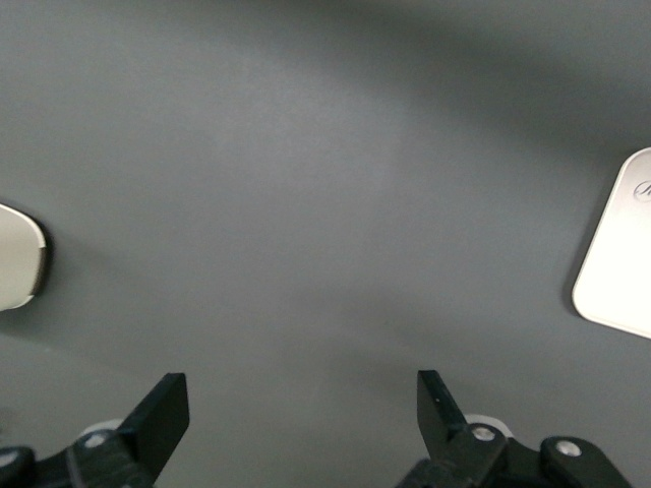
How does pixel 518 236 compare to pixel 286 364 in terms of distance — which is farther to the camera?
pixel 286 364

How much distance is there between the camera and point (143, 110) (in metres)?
0.503

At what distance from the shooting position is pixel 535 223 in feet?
1.615

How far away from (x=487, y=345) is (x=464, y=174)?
0.225 m

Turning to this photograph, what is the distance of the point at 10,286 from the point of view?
1.585 feet

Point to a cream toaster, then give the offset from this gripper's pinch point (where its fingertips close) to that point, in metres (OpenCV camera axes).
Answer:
(15,255), offset (-0.373, -0.053, 0.314)

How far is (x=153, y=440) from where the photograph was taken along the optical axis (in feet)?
0.400

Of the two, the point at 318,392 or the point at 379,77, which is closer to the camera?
the point at 379,77

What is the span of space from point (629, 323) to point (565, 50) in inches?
13.71

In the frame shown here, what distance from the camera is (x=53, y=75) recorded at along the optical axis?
1.651 ft

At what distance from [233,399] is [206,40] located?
474 mm

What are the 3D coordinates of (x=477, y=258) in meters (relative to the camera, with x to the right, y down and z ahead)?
(0.190, 0.013, 0.502)

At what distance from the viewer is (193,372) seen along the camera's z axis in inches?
21.55

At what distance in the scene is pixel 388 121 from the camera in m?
0.487

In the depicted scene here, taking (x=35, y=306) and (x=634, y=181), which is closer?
(x=634, y=181)

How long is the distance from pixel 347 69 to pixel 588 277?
39.7cm

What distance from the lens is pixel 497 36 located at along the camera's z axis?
46.6 cm

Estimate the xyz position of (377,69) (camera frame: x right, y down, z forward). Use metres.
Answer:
(0.060, -0.218, 0.479)
